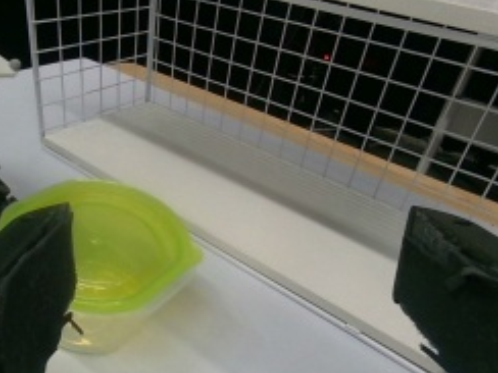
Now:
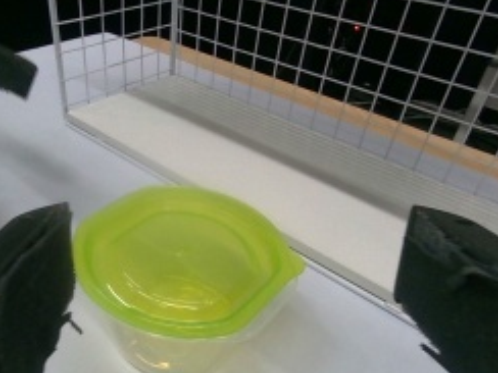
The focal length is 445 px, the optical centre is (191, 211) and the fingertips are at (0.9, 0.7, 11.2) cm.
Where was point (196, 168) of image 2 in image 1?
[169, 192]
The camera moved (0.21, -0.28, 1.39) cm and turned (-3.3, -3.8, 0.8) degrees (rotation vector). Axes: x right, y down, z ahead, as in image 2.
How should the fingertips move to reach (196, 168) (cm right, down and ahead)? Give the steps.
In image 1: (169, 192)
Lens distortion: small
Without the rotation = (169, 192) rotated by (3.3, 3.8, -0.8) degrees = (198, 166)
Parallax in x = 198 - 196 = 2 px, too small to triangulate
Depth by eye ≈ 37.0 cm
Right of the camera = (x - centre x) * depth / focal length = (196 - 191) * 37.0 / 445 = 0.4 cm
Down from the camera = (y - centre y) * depth / focal length = (168 - 211) * 37.0 / 445 = -3.6 cm
From the fingertips = (right, down, depth) - fingertips = (0.4, -3.6, 37.0) - (0.9, 0.7, 11.2) = (-0.5, -4.3, 25.8) cm
If I closed now, would that point be between the fingertips? no
